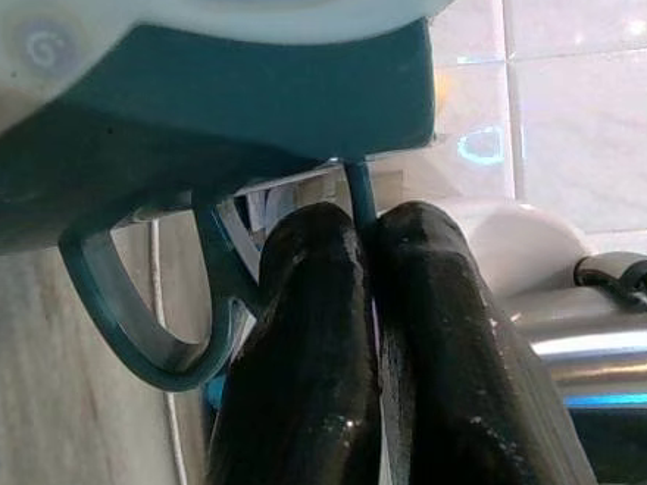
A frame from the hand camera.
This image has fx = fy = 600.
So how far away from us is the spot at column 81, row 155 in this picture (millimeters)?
94 millimeters
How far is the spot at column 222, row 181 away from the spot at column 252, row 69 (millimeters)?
23 millimeters
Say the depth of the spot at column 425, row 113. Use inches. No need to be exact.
4 inches
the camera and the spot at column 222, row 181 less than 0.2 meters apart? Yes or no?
Yes
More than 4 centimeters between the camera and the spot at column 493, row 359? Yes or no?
Yes
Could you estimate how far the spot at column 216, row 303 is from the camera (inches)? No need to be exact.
4 inches
